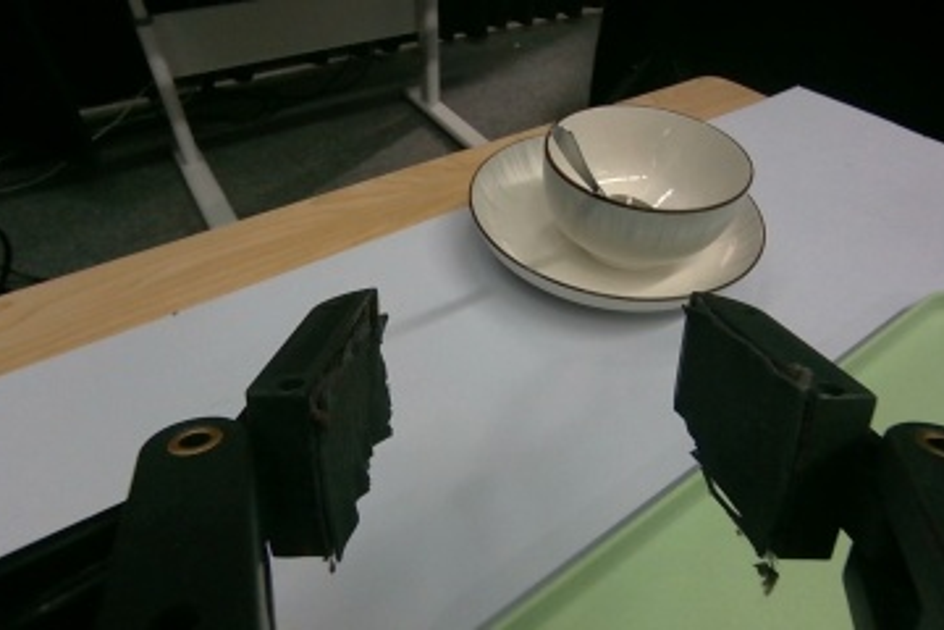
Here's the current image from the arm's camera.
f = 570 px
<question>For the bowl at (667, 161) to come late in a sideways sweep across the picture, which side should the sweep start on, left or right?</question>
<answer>Left.</answer>
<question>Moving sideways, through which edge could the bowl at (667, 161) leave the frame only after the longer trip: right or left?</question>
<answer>Left.</answer>
